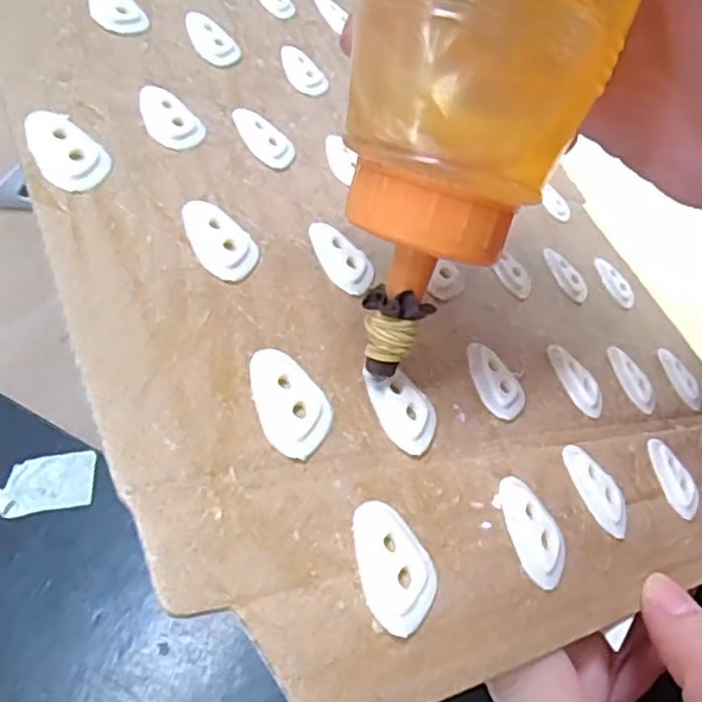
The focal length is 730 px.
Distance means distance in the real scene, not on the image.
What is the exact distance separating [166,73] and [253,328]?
9.8 cm

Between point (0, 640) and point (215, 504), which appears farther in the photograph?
point (0, 640)

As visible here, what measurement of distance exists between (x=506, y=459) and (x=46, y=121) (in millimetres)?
136

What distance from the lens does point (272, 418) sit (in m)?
0.148

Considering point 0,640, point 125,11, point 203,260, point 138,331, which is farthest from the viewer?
point 0,640

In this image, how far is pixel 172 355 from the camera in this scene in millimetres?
148

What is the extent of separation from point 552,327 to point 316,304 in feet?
0.304

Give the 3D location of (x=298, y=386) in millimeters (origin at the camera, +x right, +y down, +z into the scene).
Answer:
(-11, 8, 157)

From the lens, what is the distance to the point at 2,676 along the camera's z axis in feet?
0.800

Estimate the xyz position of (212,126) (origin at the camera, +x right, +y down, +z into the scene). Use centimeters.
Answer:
(-3.9, -6.4, 21.2)

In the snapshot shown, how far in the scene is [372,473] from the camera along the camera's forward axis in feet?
0.503

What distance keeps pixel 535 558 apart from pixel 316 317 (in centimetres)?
7.5

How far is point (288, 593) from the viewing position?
0.126 meters

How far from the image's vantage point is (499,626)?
5.72 inches

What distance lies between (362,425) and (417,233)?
4.5cm

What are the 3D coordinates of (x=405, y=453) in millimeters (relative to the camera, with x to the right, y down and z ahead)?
(12, 23, 162)

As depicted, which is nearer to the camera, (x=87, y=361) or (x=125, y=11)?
(x=87, y=361)

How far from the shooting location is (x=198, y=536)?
0.125 metres

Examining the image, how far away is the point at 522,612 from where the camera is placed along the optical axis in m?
0.151

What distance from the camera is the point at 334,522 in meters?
0.140

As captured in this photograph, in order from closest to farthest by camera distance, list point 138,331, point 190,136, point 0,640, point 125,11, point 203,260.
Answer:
1. point 138,331
2. point 203,260
3. point 190,136
4. point 125,11
5. point 0,640

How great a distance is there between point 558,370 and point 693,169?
0.219 feet
